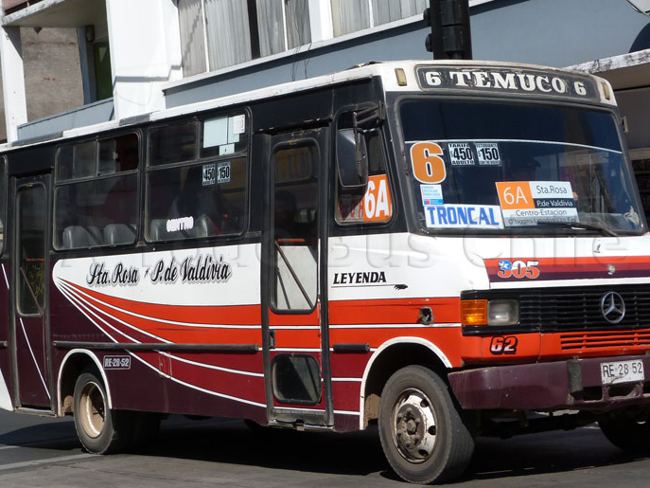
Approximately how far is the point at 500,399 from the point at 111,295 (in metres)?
4.64

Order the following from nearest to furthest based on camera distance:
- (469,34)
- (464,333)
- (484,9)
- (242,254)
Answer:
(464,333) < (242,254) < (469,34) < (484,9)

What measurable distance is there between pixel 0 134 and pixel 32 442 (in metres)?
22.0

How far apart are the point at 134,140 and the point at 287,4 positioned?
8973mm

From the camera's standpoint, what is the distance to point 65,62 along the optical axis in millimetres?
34022

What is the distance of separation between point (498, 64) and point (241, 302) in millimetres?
2757

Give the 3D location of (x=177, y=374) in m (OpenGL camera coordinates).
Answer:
(-1.28, -1.14, -10.19)

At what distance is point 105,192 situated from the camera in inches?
438

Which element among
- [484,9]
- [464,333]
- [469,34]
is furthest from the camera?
[484,9]

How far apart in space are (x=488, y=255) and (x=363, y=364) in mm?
1265

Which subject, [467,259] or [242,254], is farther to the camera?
[242,254]

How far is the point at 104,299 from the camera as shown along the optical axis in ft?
36.1

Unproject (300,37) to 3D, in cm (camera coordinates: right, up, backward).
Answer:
(-40, 335, -1897)

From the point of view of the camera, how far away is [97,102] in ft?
73.7

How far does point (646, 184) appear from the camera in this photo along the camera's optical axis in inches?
590

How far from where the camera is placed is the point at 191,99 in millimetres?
21043

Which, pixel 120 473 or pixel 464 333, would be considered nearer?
pixel 464 333

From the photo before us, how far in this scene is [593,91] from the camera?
9088mm

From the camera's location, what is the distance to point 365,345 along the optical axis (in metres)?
8.28

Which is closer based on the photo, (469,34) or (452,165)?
(452,165)

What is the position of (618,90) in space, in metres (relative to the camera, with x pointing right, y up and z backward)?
(3.68, 1.93, -14.63)

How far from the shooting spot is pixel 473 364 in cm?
768

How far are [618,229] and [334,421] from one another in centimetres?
252
